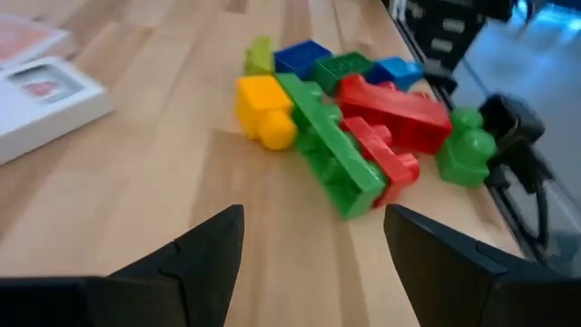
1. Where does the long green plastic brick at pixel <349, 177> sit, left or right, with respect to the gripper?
right
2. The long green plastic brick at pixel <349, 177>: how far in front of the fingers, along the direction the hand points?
about 8 cm
